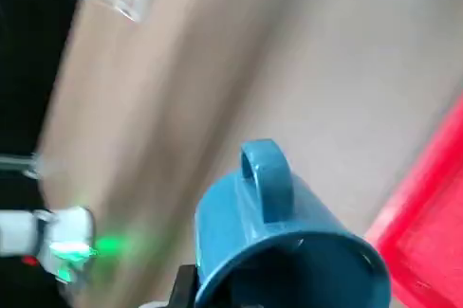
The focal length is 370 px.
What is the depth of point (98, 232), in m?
0.999
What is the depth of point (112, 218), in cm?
94.1
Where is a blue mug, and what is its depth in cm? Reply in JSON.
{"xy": [270, 242], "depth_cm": 11.8}
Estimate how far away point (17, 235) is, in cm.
92.3
